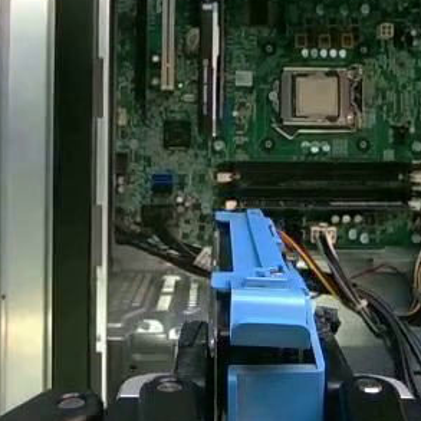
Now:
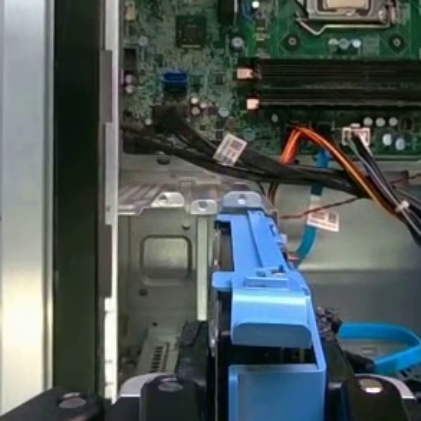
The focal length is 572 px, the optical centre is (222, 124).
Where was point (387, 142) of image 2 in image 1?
[352, 237]
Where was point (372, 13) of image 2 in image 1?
[341, 119]
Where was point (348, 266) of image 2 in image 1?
hidden
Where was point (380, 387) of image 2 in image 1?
on the gripper
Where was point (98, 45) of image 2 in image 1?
[89, 202]
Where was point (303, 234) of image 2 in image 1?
hidden
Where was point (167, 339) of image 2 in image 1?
hidden
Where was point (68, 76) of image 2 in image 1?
[63, 229]
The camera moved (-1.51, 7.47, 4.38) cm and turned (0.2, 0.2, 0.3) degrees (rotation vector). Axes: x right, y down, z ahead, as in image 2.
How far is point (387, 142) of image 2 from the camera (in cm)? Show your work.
Same point in image 1: (352, 237)
Lens distortion: small
With the camera's turn undone = (352, 237) rotated by (-0.2, -0.2, -0.3) degrees = (351, 238)
Disparity in y = 238 - 142 = 96 px
Pixels from centre = 238 - 124 = 114 px
Depth = (focal length · move down - pixels from centre · move ahead) / disparity = (572 · 7.47 - 114 · 4.38) / 96 = (4272.84 - 499.32) / 96 = 3773.52 / 96 = 39.3 cm
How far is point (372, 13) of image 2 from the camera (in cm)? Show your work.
Same point in image 1: (341, 119)
Lens distortion: small
With the camera's turn undone = (341, 119) rotated by (-0.2, -0.2, -0.3) degrees = (339, 120)
Disparity in y = 120 - 13 = 107 px
Pixels from centre = 120 - 124 = -4 px
Depth = (focal length · move down - pixels from centre · move ahead) / disparity = (572 · 7.47 - (-4) · 4.38) / 107 = (4272.84 - (-17.52)) / 107 = 4290.36 / 107 = 40.1 cm
